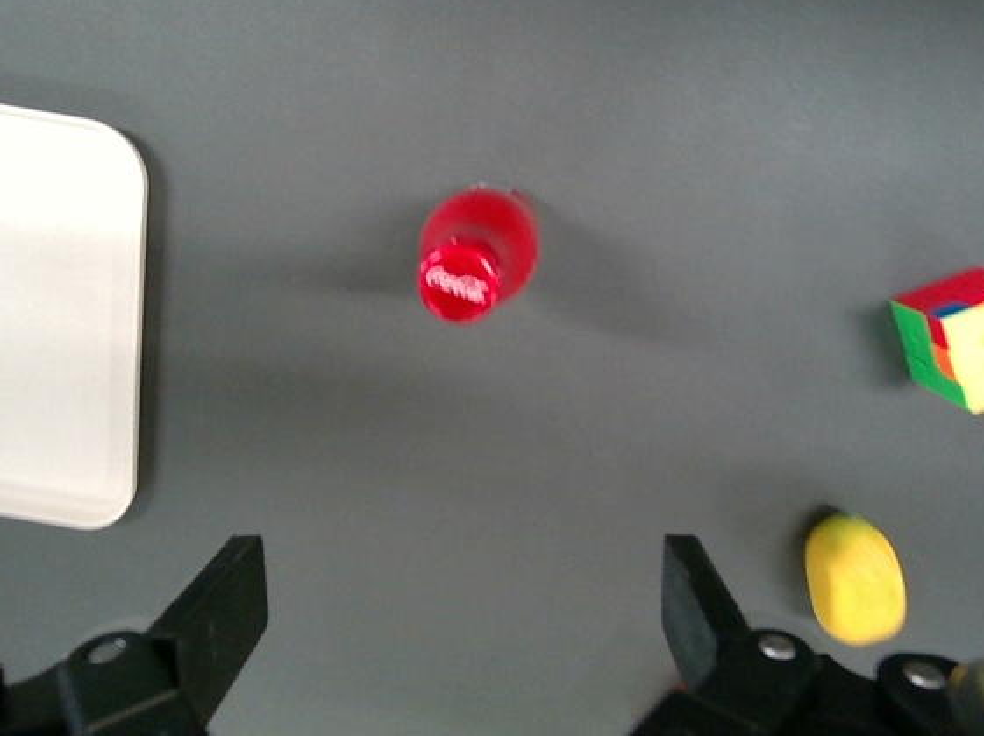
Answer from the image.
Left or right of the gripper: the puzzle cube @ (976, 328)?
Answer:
To center on the puzzle cube @ (976, 328), the arm must translate right.
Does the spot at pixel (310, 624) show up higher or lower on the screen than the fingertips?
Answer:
In the picture, the spot at pixel (310, 624) appears lower than the fingertips.
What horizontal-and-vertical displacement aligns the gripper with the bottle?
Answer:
The horizontal and vertical correction to target the bottle is 0.003 m right and 0.072 m up.
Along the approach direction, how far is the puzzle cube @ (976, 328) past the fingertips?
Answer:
The along-axis distance from the fingertips to the puzzle cube @ (976, 328) works out to 0.213 m.
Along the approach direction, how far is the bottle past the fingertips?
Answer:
For the fingertips to be even with the bottle, the arm must advance 0.107 m.
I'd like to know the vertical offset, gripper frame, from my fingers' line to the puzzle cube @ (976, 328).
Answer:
In the gripper's frame, the puzzle cube @ (976, 328) sits relative to its pointing line, up or down, at 0.020 m up.
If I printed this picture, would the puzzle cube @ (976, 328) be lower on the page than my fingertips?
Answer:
No.
